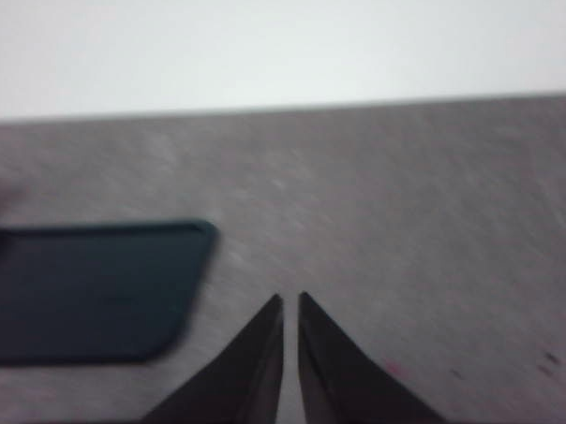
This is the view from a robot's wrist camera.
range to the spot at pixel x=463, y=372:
10.3 in
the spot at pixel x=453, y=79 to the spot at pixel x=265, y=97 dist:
11.9 in
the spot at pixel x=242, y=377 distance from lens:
3.1 in
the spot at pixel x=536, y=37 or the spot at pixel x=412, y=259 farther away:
The spot at pixel x=536, y=37
